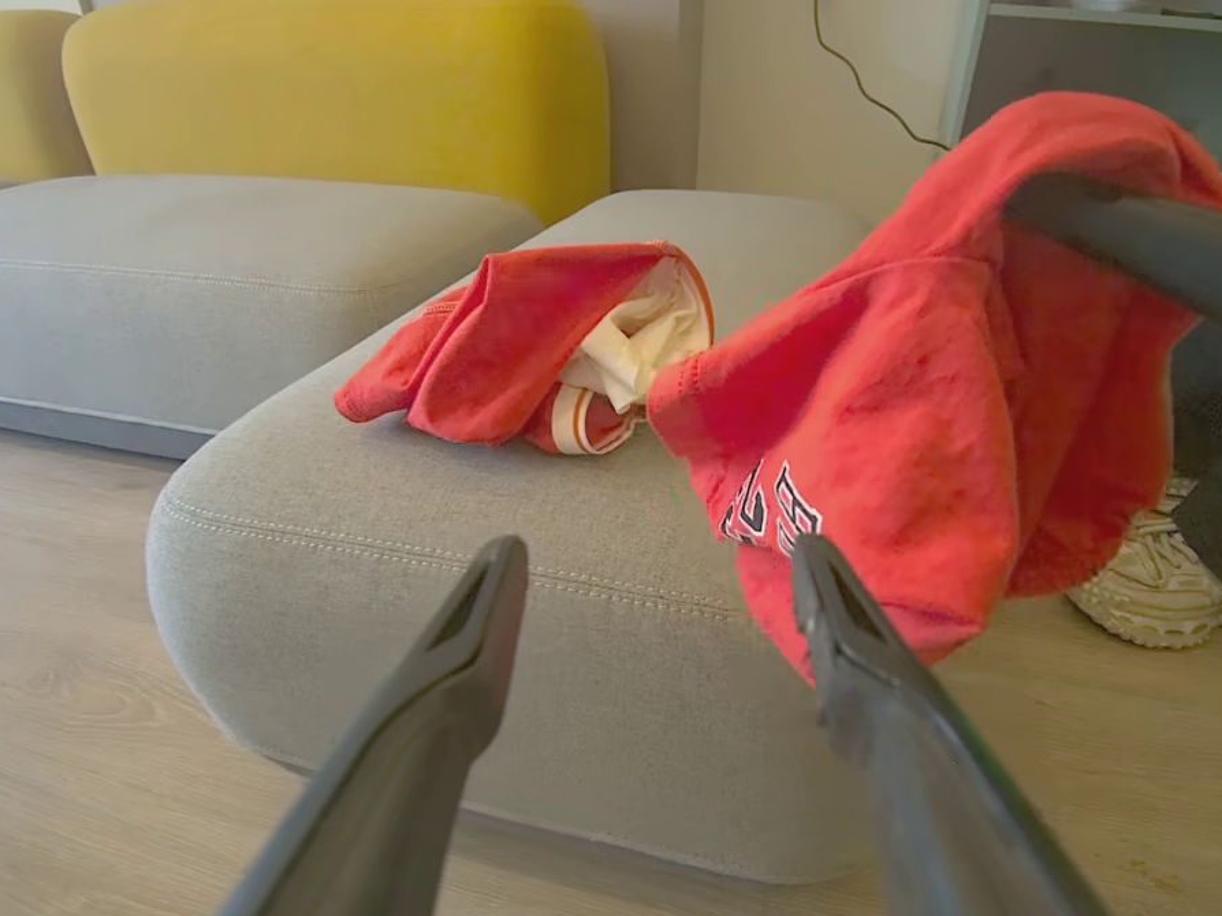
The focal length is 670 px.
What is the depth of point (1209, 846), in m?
0.60
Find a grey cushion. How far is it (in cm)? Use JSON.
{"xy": [323, 521], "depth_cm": 42.5}
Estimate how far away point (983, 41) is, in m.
1.24
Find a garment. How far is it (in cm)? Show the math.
Position in the image: (529, 353)
Endpoints: (519, 251), (527, 439)
Apparent span = √((527 - 519)² + (439 - 251)²) = 188 px
Physical span ≈ 12.0 cm
Distance = focal length × physical span / apparent span = 670 × 12.0 / 188 = 42.8 cm
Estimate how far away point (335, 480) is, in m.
0.44
